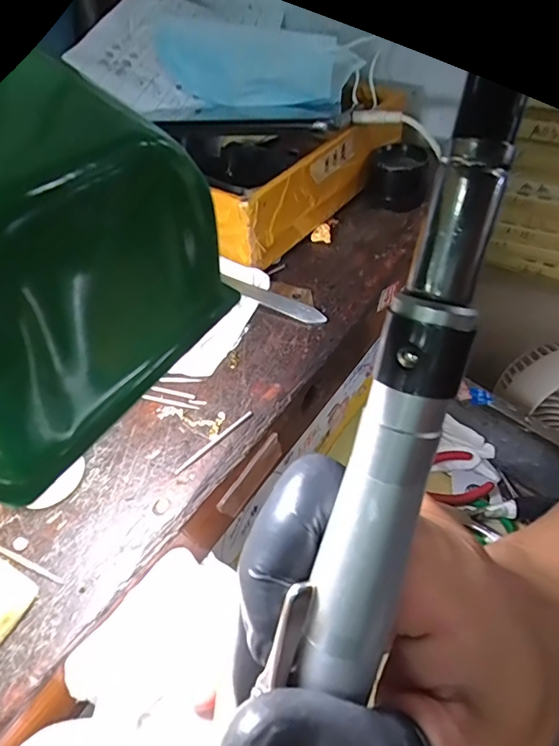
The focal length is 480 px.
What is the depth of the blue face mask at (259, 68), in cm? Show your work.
Edges: (154, 39), (363, 65)
Actual size ≈ 15.0 cm
Apparent size = √((363 − 154)² + (65 − 39)²) = 211 px
Distance from the camera = focal length × actual size ÷ apparent size = 480 × 15.0 ÷ 211 = 34.1 cm
